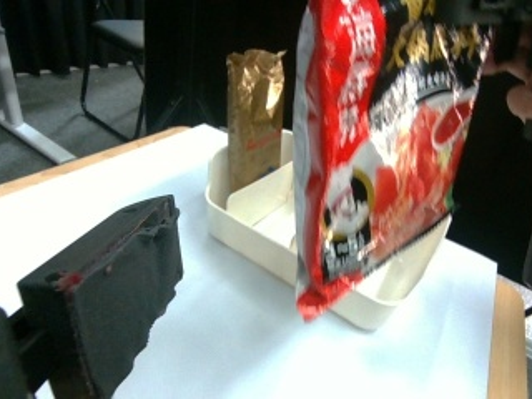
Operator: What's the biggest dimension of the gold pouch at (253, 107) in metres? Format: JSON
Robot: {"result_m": 0.135}
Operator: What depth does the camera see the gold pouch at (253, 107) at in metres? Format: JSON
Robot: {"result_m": 0.355}
